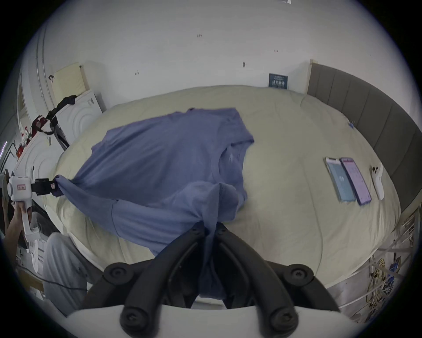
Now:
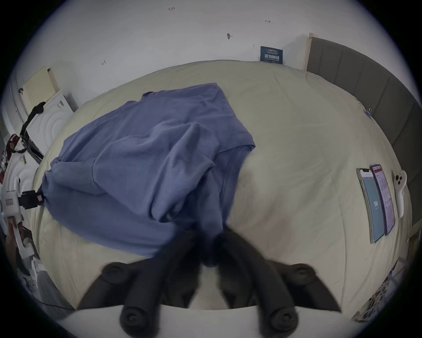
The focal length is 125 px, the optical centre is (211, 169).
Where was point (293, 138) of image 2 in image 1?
[277, 139]
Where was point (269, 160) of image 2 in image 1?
[262, 148]
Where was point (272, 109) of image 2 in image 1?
[268, 125]
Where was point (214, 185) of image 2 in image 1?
[236, 153]
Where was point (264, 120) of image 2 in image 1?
[262, 130]
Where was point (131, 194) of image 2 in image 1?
[196, 154]
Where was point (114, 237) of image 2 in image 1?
[181, 175]
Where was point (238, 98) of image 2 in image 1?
[248, 118]
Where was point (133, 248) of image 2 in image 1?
[194, 179]
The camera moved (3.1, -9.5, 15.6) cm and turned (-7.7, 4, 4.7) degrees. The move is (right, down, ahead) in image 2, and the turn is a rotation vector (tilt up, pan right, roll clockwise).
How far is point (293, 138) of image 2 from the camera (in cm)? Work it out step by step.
Match in image 1: (277, 139)
Lens distortion: too large to triangulate
Depth by eye ~ 16.3 cm
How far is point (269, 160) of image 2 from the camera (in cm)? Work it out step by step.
Match in image 1: (262, 148)
Lens distortion: too large to triangulate
Depth by eye ~ 14.7 cm
